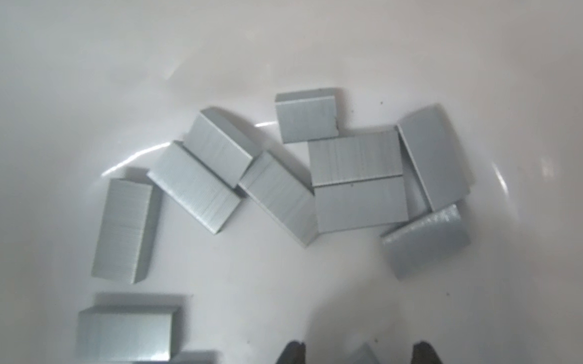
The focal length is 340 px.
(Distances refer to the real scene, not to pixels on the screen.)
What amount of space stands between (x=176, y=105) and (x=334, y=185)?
0.162 ft

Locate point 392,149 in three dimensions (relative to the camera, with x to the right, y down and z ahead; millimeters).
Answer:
(30, -9, 96)

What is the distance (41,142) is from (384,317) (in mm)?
100

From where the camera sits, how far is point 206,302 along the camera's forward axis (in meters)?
0.11

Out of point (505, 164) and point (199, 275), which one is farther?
point (199, 275)

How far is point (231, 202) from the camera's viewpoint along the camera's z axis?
10.4cm

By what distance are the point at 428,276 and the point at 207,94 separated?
0.08 meters

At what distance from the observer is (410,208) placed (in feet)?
0.33

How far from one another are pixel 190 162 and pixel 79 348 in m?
0.06

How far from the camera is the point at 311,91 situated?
0.10 metres

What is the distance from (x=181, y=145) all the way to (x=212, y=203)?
19 mm

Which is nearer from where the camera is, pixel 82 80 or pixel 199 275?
pixel 82 80

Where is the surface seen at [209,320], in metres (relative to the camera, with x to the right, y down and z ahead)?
(-0.023, 0.039, 0.111)

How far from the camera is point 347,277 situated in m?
0.10

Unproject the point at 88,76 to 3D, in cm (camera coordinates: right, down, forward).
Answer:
(-4.3, -2.2, 8.2)

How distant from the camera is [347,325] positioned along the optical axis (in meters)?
0.10

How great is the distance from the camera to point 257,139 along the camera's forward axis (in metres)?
0.11

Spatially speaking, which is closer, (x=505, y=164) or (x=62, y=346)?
(x=505, y=164)

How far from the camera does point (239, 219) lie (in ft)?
0.36

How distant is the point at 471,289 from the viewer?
0.312 ft
